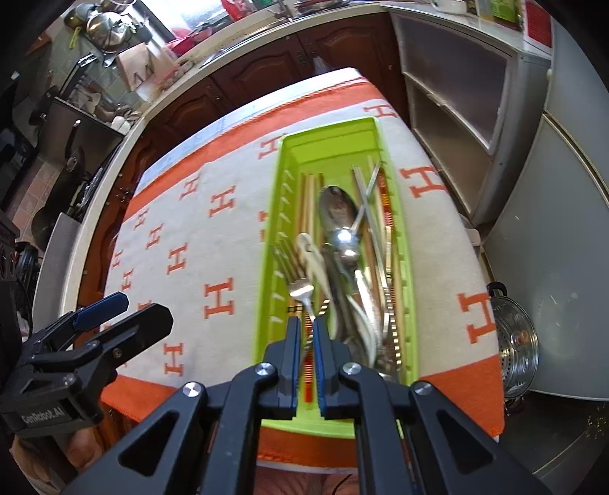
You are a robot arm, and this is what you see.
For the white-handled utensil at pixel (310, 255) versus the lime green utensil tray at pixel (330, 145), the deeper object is the lime green utensil tray.
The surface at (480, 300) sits 15 centimeters from the camera.
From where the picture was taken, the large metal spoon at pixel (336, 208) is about 21 centimeters away.
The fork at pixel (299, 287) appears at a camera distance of 20 centimeters.
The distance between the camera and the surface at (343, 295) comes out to 18 centimeters.
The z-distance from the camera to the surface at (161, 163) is 52 centimeters.
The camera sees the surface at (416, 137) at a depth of 90 centimeters.
